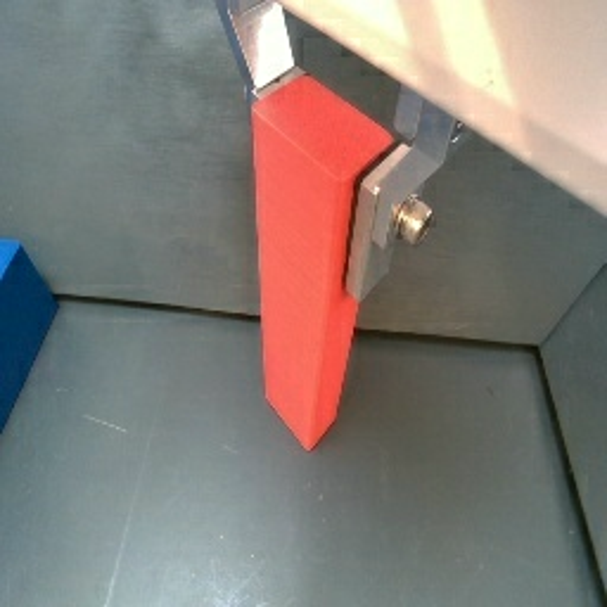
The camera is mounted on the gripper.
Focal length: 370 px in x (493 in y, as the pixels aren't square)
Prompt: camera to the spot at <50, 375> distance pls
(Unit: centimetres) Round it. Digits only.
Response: 25

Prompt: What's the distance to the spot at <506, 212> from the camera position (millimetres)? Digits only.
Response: 237

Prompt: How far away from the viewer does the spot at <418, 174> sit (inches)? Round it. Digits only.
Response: 4

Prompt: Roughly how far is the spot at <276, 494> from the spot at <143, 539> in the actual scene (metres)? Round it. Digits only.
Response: 0.07

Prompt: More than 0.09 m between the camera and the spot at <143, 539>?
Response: yep

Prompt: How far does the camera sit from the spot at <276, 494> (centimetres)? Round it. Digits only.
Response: 21

